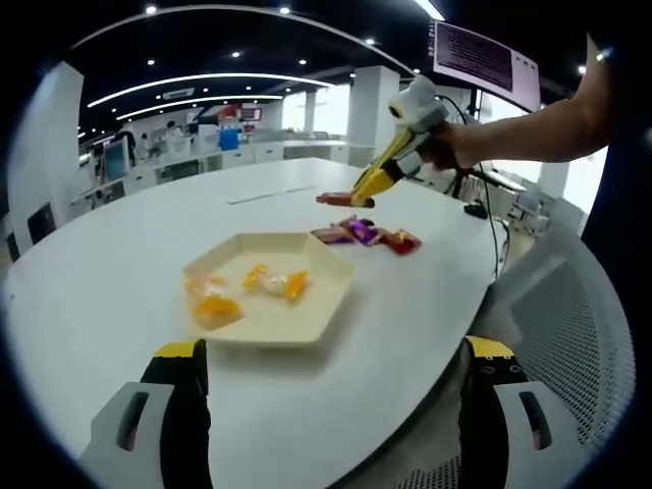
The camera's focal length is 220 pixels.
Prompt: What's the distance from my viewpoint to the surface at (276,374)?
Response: Its depth is about 16.5 centimetres.

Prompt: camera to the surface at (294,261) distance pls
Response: Maybe 31.1 centimetres.

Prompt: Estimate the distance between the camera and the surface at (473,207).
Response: Roughly 61.7 centimetres.

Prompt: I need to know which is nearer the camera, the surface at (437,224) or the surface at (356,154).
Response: That's the surface at (437,224).

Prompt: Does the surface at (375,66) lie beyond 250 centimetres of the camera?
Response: Yes.

